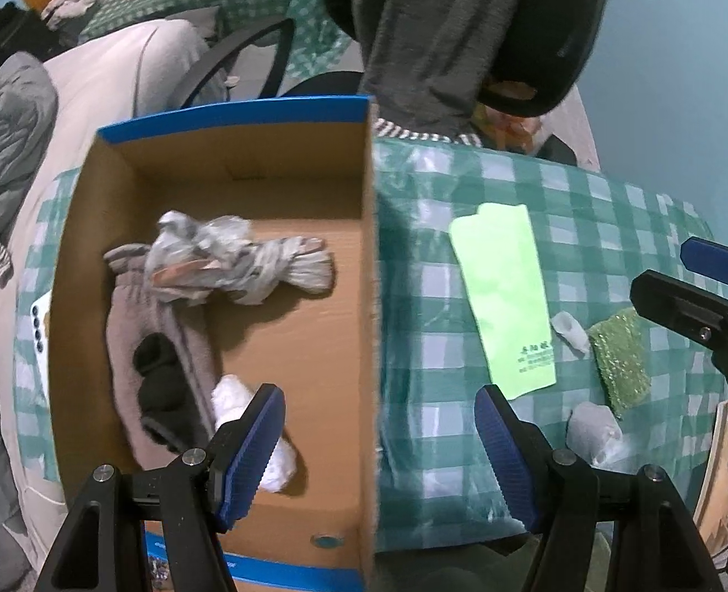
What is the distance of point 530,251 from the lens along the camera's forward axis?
0.29m

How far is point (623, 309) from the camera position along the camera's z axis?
28.2 centimetres

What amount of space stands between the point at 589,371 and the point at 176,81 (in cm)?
116.0

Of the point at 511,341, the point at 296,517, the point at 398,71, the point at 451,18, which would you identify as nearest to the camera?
the point at 296,517

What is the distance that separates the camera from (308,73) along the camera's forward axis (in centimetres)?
113.3

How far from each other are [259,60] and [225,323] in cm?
140.0

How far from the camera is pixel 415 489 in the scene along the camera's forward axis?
25.4 cm

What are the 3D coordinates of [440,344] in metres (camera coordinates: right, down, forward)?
(0.064, 0.041, 0.276)

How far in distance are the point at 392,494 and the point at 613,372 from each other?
0.796ft

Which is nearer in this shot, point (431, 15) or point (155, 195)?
point (155, 195)

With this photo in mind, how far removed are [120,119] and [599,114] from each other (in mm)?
1218

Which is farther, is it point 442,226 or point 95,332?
point 442,226

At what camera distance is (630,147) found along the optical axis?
520mm

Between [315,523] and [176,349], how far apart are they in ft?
0.58

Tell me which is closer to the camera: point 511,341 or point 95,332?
point 95,332

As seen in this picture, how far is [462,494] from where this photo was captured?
25.4cm

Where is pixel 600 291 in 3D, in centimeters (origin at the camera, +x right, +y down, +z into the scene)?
(24.7, -0.5, 29.1)

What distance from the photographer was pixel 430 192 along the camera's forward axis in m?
0.30

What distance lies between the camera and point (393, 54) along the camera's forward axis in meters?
0.48

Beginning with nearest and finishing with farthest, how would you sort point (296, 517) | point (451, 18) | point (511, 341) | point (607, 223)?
point (296, 517) < point (511, 341) < point (607, 223) < point (451, 18)

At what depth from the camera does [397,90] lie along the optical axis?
531 millimetres

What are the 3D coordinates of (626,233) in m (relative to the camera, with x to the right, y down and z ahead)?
(0.308, -0.075, 0.304)

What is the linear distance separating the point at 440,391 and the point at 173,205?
11.83 inches
